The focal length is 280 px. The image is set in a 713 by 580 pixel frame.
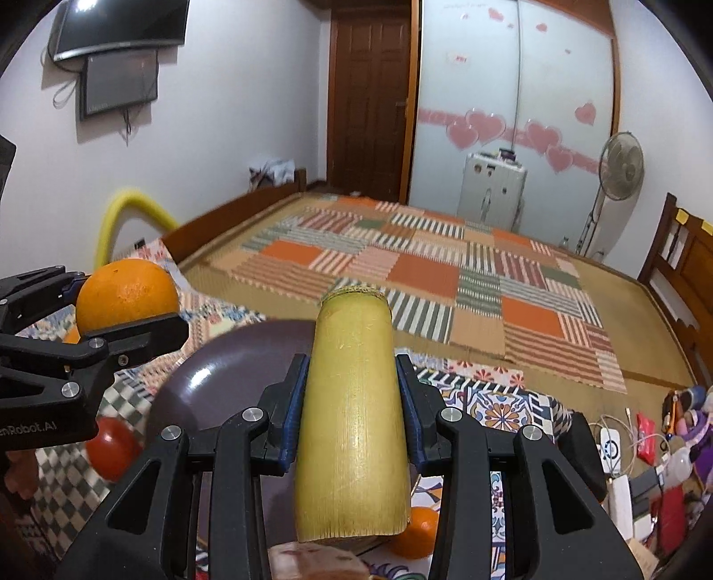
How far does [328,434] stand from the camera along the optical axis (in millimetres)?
75

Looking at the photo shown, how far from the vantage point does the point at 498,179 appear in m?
1.274

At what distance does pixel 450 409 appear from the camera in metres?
0.078

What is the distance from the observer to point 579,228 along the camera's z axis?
1.438 metres

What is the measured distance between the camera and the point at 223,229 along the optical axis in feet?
2.854

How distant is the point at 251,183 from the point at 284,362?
6.079ft

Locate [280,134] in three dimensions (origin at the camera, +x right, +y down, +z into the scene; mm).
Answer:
(-545, -1290, 1889)

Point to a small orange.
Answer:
(417, 531)

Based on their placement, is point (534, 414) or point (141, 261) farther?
point (534, 414)

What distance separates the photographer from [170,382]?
174 millimetres

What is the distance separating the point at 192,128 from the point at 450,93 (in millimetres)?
1622

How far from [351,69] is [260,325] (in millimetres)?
2740

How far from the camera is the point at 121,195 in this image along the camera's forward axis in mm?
878

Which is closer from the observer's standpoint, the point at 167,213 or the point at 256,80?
the point at 167,213

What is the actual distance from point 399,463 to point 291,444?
0.108 feet

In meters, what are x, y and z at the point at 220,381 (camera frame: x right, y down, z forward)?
(-0.101, 0.067, 0.193)

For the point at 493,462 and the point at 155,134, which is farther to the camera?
the point at 155,134

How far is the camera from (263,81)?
1463mm
